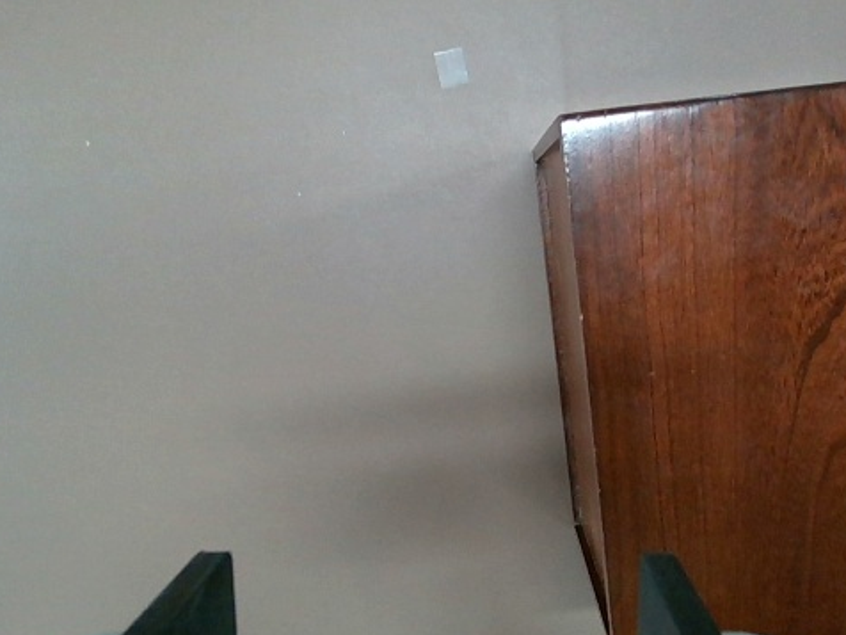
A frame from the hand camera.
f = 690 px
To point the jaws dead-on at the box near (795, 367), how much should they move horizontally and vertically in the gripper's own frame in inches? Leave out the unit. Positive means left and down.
(-7.6, -0.5)
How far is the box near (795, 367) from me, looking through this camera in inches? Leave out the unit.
15.7
